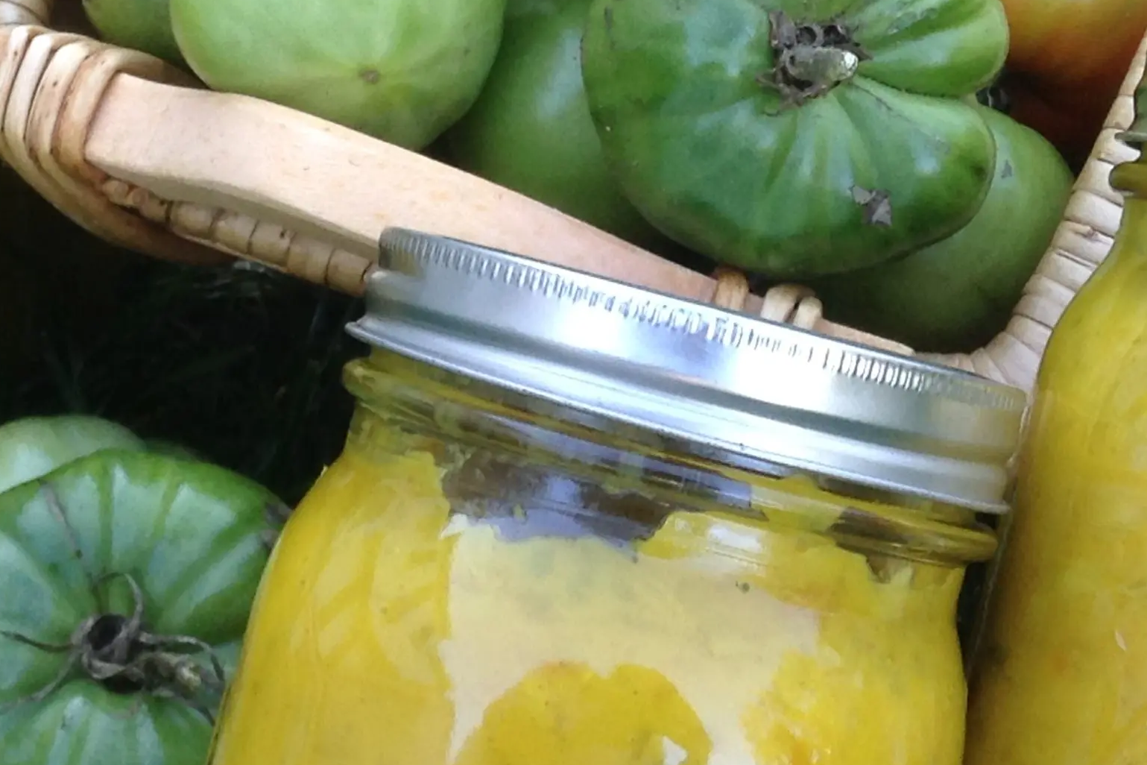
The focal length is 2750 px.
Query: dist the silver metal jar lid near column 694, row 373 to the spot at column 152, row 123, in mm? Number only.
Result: 106
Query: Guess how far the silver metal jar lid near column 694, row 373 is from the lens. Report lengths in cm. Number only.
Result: 31.5
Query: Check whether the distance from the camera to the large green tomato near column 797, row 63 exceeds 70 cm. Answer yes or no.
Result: no
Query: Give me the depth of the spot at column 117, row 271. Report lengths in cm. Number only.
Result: 54.5
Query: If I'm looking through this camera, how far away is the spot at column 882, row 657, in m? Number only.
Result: 0.321
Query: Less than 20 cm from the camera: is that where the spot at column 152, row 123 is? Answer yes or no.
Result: no
